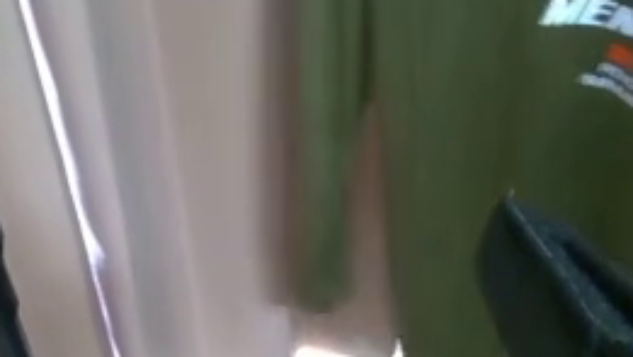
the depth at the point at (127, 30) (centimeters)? about 56.4cm
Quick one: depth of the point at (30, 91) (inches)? about 21.0in
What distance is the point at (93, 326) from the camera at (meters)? about 0.716m
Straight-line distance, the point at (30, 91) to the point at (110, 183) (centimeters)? about 11.9cm
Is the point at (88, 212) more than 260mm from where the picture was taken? yes
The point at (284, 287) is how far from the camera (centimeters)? about 83.1cm
